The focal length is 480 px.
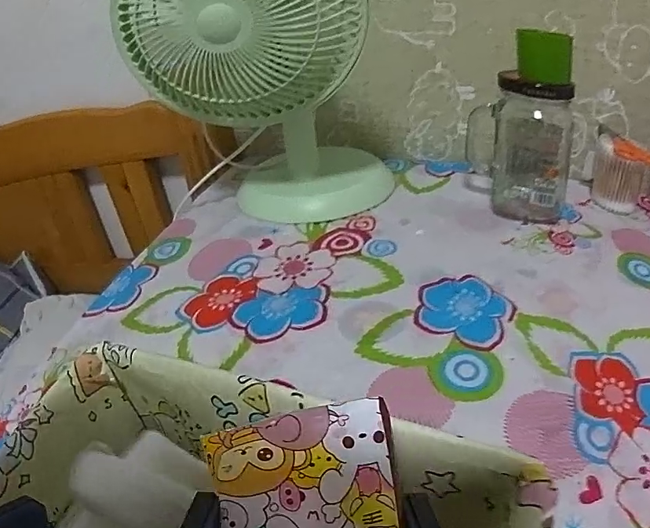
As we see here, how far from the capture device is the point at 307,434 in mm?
113

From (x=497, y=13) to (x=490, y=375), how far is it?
0.412m

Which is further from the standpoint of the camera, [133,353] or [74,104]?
[74,104]

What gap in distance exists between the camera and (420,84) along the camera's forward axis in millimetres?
547

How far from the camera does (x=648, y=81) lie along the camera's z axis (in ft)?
1.446

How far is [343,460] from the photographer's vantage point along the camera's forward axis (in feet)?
0.349

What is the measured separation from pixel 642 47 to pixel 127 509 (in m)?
0.614

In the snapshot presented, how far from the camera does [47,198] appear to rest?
2.543 ft

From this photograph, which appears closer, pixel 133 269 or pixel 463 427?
pixel 463 427

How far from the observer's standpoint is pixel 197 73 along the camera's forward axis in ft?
1.215

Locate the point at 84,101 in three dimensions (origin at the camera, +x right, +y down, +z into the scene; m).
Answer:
(-0.369, -0.280, 0.676)

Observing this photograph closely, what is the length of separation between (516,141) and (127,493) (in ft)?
1.350

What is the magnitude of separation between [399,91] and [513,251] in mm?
262

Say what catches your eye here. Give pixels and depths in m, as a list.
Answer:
- green fan [240, 27]: 0.338 m
- yellow cartoon-animal pack [306, 522]: 0.095 m
- green lid [544, 57]: 0.368 m

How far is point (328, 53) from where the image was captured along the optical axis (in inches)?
14.38

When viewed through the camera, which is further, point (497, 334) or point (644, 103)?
point (644, 103)

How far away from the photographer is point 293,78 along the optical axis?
373 mm

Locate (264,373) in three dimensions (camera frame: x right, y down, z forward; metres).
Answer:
(-0.040, 0.072, 0.311)
